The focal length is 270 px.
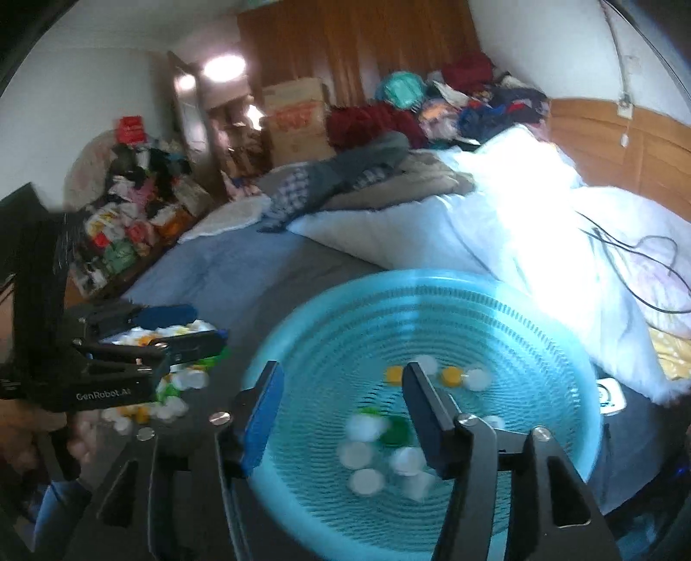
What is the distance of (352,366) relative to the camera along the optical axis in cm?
35.6

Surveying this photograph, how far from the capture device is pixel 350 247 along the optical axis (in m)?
0.66

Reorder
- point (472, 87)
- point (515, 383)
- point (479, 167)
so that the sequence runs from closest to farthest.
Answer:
point (515, 383)
point (479, 167)
point (472, 87)

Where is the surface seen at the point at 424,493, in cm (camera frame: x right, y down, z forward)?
(8.8, 20.3, 21.1)

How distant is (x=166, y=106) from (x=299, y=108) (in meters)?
1.48

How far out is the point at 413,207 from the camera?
0.68 meters

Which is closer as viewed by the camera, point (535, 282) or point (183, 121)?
point (535, 282)

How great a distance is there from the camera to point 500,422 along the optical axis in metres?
0.25

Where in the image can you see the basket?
(574,353)

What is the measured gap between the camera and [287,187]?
2.724 feet

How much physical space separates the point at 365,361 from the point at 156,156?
85.58 inches

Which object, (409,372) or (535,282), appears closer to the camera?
(409,372)

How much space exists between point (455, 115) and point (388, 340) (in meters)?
1.63

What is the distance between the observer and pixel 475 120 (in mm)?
1076

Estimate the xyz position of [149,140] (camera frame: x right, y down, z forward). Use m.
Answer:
(-1.573, -1.305, 1.465)

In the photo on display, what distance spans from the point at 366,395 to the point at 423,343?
11.2cm

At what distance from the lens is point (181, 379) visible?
355mm

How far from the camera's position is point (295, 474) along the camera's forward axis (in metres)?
0.20
